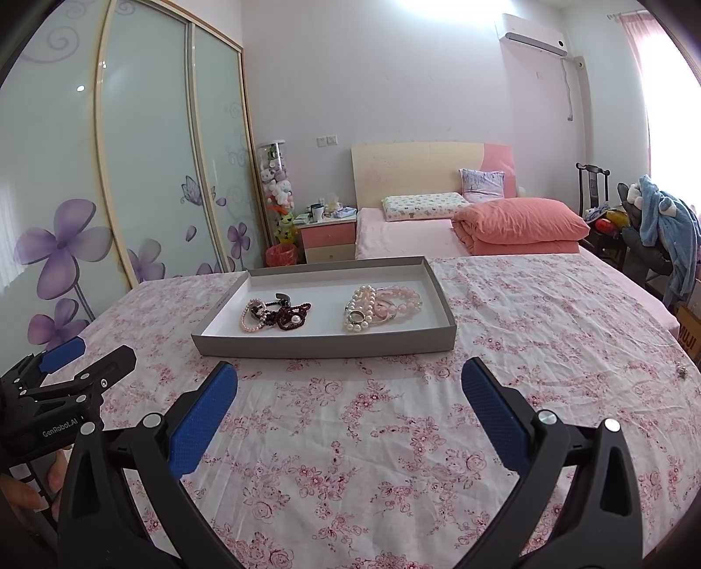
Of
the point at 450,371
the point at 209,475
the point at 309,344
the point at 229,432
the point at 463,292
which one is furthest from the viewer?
the point at 463,292

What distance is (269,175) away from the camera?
2082 mm

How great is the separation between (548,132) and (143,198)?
333.6 cm

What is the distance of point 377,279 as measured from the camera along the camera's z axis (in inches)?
18.27

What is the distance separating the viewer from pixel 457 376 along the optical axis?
253 millimetres

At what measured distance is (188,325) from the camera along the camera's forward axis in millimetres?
397

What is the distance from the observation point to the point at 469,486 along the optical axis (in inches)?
5.73

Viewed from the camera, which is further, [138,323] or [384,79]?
[384,79]

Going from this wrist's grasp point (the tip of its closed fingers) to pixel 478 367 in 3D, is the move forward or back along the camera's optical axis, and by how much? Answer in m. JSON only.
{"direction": "back", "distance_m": 0.035}

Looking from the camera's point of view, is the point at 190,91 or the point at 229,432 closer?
the point at 229,432

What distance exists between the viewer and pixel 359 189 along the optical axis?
2235 millimetres

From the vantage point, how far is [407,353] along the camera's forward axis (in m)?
0.29

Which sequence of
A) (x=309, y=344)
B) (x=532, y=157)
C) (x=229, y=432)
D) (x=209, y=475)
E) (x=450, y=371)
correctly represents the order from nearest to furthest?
(x=209, y=475)
(x=229, y=432)
(x=450, y=371)
(x=309, y=344)
(x=532, y=157)

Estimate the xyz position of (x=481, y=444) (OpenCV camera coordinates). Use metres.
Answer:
(0.109, 0.133, 0.177)

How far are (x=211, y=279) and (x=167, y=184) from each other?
1038mm

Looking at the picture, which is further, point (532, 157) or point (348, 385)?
point (532, 157)

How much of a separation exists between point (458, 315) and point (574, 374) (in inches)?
7.14

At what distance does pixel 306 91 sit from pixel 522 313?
244.6cm

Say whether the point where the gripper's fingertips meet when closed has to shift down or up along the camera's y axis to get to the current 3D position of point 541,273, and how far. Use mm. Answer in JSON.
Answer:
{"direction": "up", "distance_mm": 56}

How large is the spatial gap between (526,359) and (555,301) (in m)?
0.16

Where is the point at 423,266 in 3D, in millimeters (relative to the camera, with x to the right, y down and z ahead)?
(125, -30, 453)

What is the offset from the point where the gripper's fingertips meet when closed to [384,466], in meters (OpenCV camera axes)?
(0.026, 0.108, 0.048)

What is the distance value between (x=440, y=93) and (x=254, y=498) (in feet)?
8.76

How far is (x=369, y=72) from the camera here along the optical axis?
1815 millimetres

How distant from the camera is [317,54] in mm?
1744

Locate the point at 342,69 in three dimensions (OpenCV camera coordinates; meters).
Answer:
(-0.066, -1.880, 1.814)

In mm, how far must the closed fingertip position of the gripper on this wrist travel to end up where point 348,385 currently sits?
151
